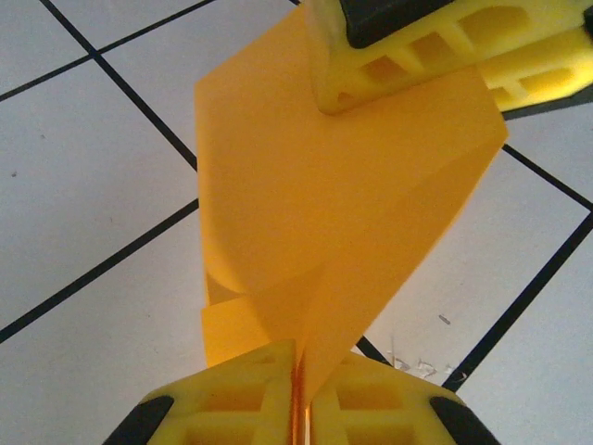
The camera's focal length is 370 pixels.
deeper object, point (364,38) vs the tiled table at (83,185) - The tiled table at (83,185).
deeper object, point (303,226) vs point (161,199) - Point (161,199).
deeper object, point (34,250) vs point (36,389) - Point (34,250).
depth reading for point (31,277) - 12.1 centimeters.
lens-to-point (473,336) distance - 11.3 centimeters.
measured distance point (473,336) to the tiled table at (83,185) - 14.6 centimeters.
